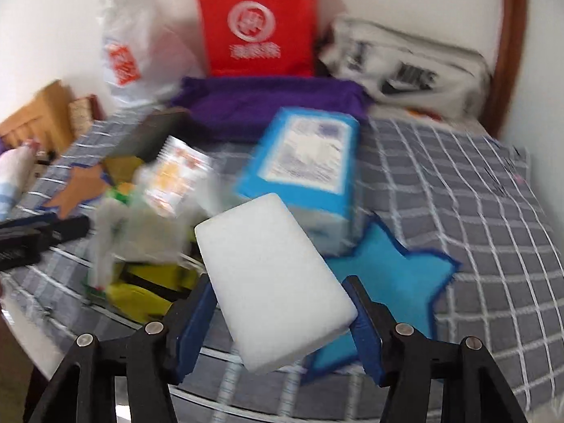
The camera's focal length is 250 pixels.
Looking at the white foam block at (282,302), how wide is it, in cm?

4.7 centimeters

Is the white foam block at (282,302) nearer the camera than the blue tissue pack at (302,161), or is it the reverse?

The white foam block

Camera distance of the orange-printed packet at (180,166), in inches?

7.5 inches

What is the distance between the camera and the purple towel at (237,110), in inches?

15.9 inches

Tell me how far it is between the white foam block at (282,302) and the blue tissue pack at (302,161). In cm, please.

13.9 centimeters

